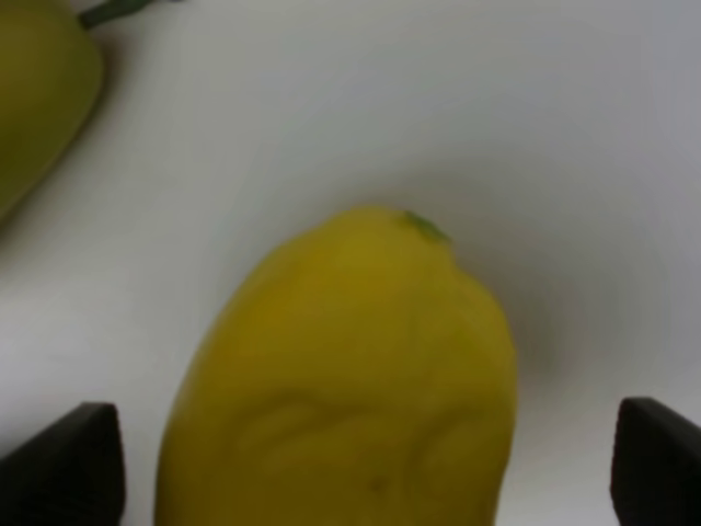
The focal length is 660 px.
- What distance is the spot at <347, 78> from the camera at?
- 140 mm
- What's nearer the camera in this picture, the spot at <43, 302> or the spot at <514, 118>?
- the spot at <514, 118>
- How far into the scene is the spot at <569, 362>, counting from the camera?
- 143 mm
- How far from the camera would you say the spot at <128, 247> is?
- 153 mm
